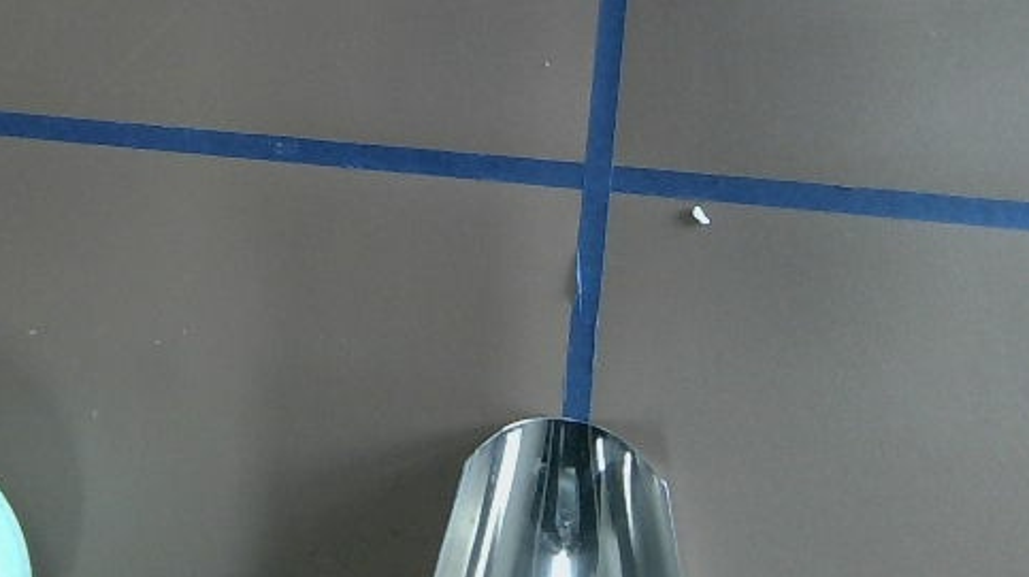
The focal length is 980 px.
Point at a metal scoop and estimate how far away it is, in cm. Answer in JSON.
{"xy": [559, 565], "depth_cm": 33.8}
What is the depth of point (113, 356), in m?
0.39
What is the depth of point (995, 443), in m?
0.34
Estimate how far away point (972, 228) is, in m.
0.35
